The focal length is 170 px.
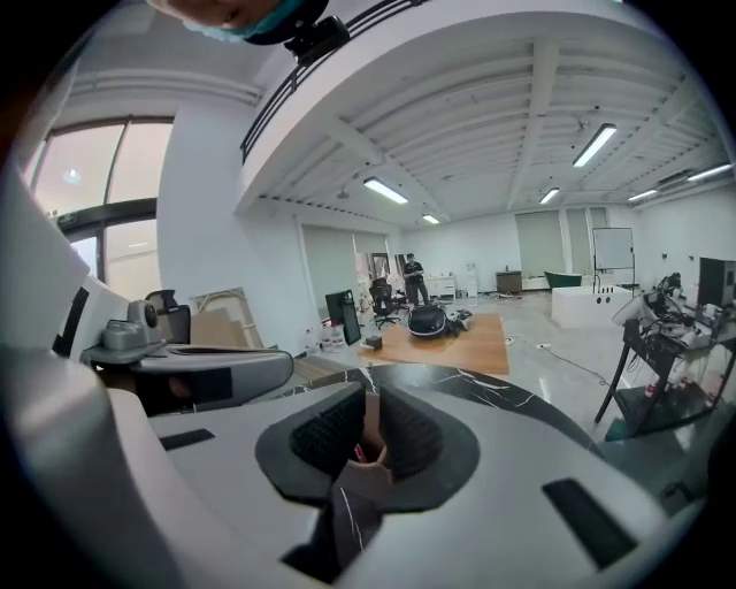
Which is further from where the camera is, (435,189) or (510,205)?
(510,205)

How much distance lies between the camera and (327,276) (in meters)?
3.88

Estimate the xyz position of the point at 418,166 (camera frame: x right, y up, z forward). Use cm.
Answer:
(77.2, 215.2, 245.2)

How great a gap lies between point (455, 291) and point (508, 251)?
2224 millimetres

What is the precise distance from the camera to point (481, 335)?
117.8cm

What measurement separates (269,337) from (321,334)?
40.49 inches

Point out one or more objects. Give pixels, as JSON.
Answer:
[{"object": "red marker", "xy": [359, 453]}, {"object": "holder", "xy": [372, 420]}]

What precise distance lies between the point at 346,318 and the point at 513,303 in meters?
4.47

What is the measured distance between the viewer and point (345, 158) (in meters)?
2.03

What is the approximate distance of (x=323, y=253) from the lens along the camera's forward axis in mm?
3807

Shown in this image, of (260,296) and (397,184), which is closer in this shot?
(260,296)

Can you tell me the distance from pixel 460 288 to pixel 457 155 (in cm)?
422.4

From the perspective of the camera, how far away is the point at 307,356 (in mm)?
3093

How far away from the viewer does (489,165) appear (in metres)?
2.33

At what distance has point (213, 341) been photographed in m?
1.80

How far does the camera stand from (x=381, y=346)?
51.75 inches

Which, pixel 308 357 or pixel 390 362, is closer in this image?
pixel 390 362

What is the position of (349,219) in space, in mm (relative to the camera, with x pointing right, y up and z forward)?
(-602, 2031, 4384)
